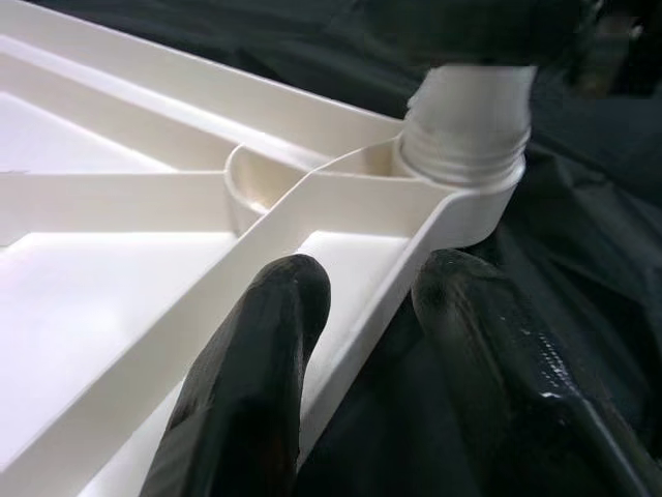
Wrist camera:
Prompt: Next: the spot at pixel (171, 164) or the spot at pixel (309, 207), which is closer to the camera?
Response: The spot at pixel (309, 207)

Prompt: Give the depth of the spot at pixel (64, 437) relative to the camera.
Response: 0.102 m

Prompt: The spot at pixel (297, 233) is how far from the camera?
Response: 0.173 m

